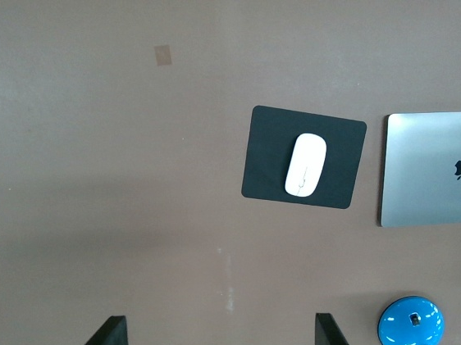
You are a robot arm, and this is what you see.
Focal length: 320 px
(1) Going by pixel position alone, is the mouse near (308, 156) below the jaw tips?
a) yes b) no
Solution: b
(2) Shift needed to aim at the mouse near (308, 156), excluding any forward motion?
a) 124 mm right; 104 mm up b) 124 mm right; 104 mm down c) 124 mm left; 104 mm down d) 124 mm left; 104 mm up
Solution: a
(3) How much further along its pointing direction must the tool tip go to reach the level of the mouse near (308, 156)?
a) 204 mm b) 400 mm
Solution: b
